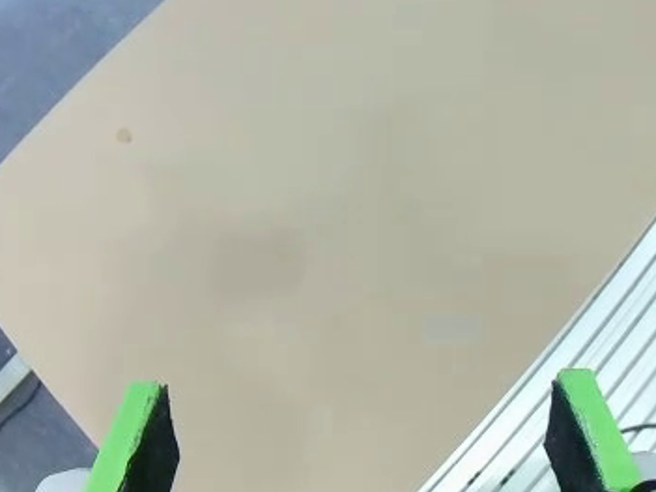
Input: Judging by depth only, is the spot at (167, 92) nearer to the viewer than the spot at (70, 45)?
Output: yes
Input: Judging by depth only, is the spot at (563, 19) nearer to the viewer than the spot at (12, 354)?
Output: yes
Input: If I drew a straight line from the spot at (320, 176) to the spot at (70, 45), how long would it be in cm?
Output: 142.2
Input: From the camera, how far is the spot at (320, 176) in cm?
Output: 71.5
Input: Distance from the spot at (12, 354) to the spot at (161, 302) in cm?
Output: 117.4
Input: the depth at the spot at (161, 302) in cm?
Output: 70.5
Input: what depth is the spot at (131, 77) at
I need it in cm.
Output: 76.7
